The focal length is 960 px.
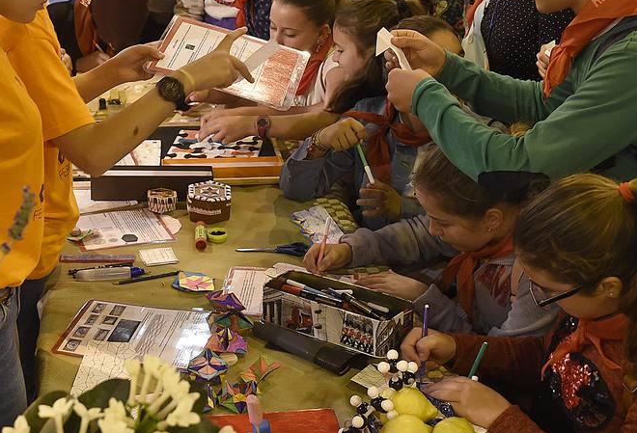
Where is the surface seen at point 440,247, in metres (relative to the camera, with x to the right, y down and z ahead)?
(0.30, 0.08, 2.46)

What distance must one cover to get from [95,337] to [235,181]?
91cm

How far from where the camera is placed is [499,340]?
78.2 inches

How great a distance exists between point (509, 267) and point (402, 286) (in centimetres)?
24

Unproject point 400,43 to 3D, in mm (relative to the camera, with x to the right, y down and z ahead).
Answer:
(188, -399, 2217)

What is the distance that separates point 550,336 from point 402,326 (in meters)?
0.29

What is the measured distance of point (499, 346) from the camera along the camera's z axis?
77.9 inches

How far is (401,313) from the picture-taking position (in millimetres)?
1918

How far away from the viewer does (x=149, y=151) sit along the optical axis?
2835 mm

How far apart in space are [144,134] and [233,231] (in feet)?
1.92

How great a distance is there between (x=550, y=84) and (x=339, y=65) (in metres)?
1.04

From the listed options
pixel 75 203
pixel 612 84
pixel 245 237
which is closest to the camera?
pixel 612 84

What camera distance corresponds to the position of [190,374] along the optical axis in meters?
1.83

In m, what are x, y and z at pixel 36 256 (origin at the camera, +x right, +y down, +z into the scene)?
(-0.52, 0.07, 1.75)

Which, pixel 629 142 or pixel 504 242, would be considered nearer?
pixel 629 142

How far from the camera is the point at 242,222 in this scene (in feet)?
8.38

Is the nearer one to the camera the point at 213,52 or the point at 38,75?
the point at 38,75

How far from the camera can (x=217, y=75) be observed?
7.14 feet

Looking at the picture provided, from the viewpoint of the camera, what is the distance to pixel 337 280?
2.02 meters

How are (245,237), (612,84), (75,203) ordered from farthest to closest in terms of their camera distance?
(245,237) > (75,203) > (612,84)

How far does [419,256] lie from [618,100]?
0.80m

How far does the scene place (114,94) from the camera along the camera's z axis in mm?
3395

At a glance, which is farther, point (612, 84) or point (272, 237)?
point (272, 237)
